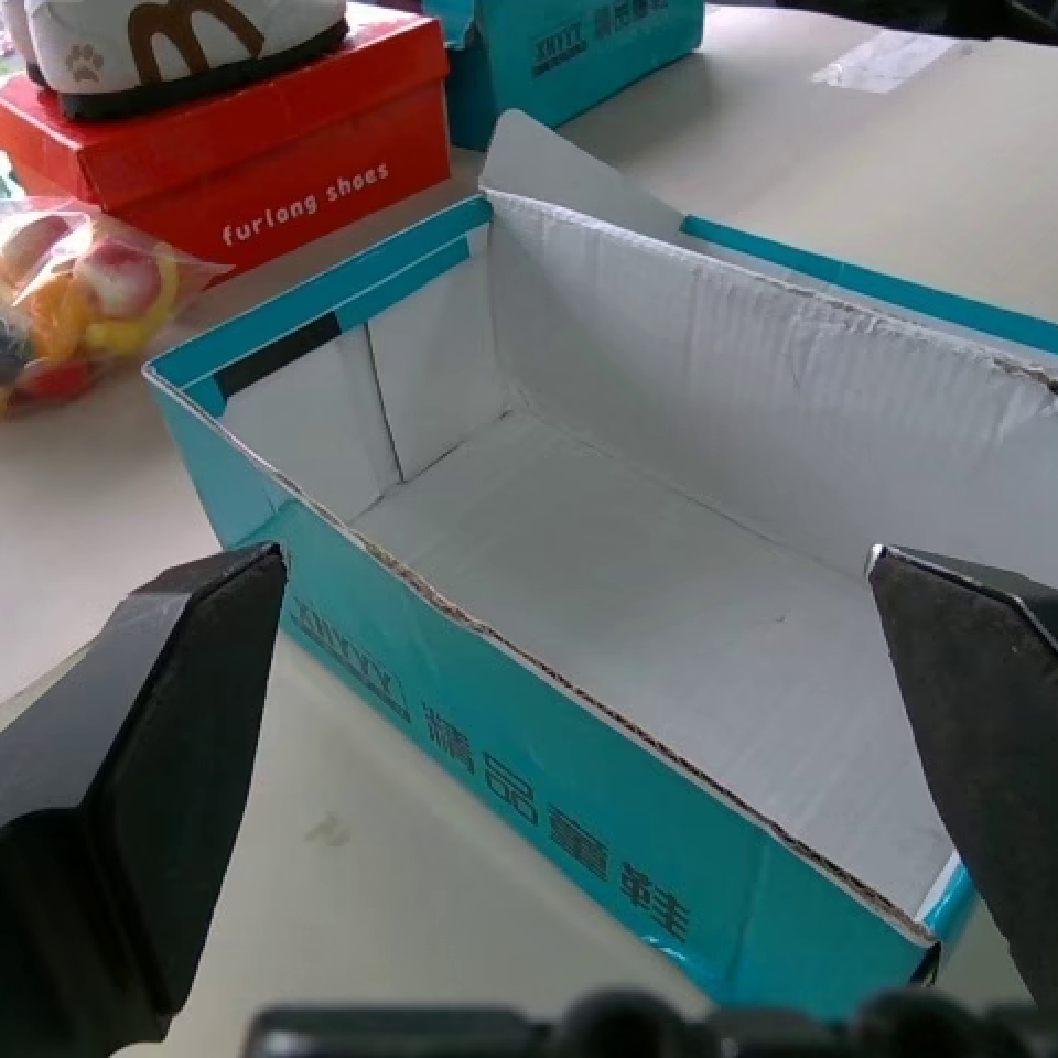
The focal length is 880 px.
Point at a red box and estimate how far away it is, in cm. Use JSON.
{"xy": [247, 175], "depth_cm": 38.0}
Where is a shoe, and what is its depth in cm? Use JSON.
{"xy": [115, 56], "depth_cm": 34.3}
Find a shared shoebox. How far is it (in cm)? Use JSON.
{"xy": [580, 450], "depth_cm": 29.8}
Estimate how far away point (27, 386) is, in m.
0.314
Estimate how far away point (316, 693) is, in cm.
23.8
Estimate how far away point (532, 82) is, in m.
0.471
